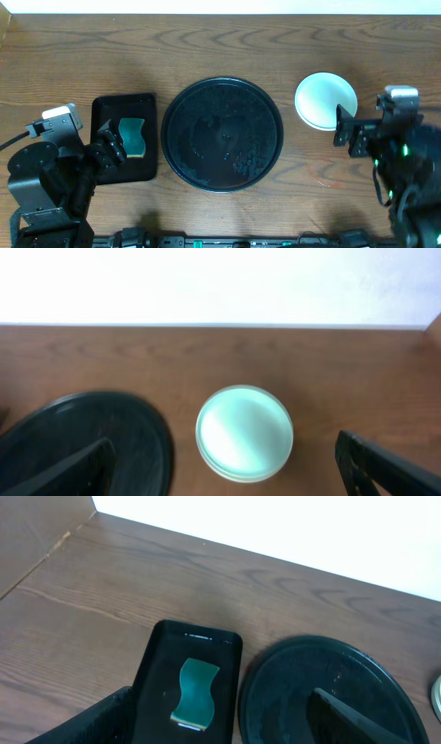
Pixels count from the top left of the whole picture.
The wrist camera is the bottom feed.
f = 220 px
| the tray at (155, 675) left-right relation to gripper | left |
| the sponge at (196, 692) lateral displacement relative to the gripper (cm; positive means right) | -4.8 |
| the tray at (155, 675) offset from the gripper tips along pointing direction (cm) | 28.2 |
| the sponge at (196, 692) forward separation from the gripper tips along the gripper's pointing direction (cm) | 24.2 |
